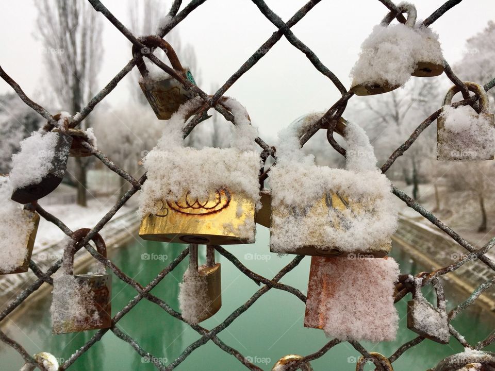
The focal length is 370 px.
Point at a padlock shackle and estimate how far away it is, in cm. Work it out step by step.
Position in the image: (155, 44)
Opposite edges: (132, 48), (178, 58)
Apparent span = √((178 − 132)² + (58 − 48)²) = 47 px
Physical span ≈ 2.6 cm
Depth = focal length × physical span / apparent span = 370 × 2.6 / 47 = 20.5 cm
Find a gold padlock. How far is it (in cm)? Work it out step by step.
Position in the image: (203, 214)
Opposite edges: (139, 233), (253, 200)
Apparent span = √((253 − 139)² + (233 − 200)²) = 119 px
Physical span ≈ 5.8 cm
Depth = focal length × physical span / apparent span = 370 × 5.8 / 119 = 18.0 cm
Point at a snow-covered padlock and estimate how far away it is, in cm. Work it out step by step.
Position in the image: (202, 185)
Opposite edges: (175, 241), (239, 103)
Apparent span = √((239 − 175)² + (241 − 103)²) = 152 px
Physical span ≈ 7.7 cm
Depth = focal length × physical span / apparent span = 370 × 7.7 / 152 = 18.7 cm
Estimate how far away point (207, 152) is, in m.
0.190
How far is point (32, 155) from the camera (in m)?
0.200
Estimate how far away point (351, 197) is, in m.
0.184
